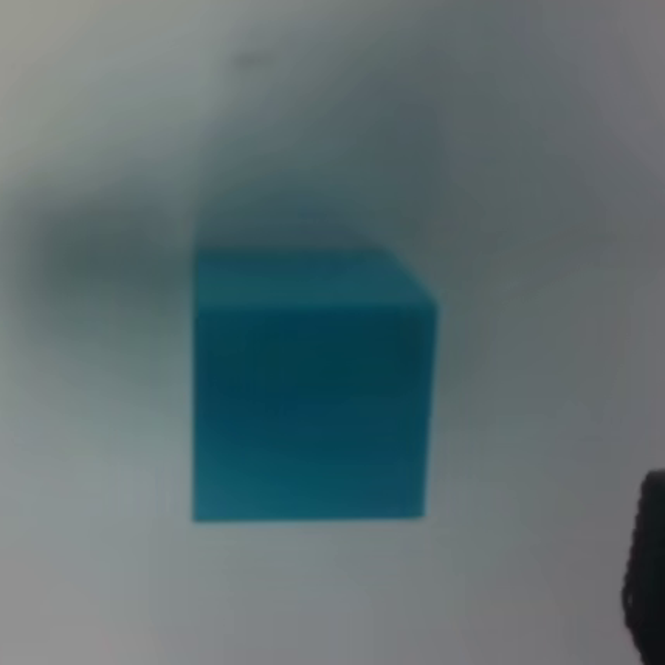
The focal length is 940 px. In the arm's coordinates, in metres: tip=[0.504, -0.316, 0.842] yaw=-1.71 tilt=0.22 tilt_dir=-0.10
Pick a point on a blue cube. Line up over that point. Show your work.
Blue cube: at (316, 340)
Going straight down, the gripper lands at: (209, 418)
Error right in the image ≈ 0.018 m
Error up in the image ≈ 0.014 m
Image right, in the arm's axes = (cos(yaw), sin(yaw)) = (cos(-1.71), sin(-1.71)) = (-0.139, -0.990)
Image up, in the arm's axes = (-sin(yaw), cos(yaw)) = (0.990, -0.139)
Move = error right × image right + error up × image up = 0.018 × (-0.139, -0.990) + 0.014 × (0.990, -0.139) = (0.011, -0.020) m
Target = tip + move = (0.504, -0.316) + (0.011, -0.020) = (0.515, -0.336) m
Distance to move = √(0.011² + (-0.020)²) = 0.023 m
Lined up before moving (within 0.02 m)? 0.023 ≥ 0.02, so no
